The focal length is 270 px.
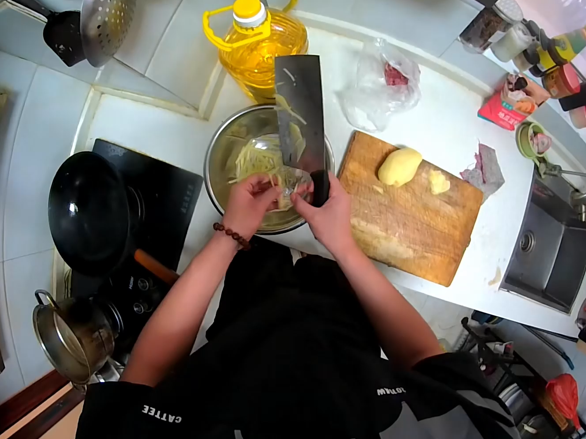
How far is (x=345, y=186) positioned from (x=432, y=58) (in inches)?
17.07

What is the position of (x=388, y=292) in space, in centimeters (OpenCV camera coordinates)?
(15.4, 11.7, 40.6)

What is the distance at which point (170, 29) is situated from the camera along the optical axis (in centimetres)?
36.4

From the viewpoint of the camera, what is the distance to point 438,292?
0.627 metres

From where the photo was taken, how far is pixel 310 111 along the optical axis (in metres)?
0.379

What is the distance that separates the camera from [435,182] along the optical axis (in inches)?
23.69

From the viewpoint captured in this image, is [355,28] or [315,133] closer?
[315,133]

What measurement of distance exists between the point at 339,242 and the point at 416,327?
190 mm

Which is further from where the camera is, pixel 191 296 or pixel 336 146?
pixel 336 146

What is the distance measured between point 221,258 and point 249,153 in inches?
13.27

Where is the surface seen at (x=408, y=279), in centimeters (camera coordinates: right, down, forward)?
(30.0, 15.4, 64.6)

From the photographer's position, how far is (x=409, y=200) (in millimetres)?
620

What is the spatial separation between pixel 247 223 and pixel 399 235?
396 mm

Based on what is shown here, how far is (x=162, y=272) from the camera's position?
514mm

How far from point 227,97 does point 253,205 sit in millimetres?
398

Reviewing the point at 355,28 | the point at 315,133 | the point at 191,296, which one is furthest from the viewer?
the point at 355,28

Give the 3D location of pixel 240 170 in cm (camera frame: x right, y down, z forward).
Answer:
(-12.8, -12.1, 65.6)

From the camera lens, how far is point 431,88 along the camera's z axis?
0.596 metres

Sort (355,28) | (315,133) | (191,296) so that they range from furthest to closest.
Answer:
(355,28) → (315,133) → (191,296)

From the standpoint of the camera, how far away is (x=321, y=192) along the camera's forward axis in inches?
16.97

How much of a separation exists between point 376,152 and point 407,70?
212 mm

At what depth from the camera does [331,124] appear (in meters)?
0.637
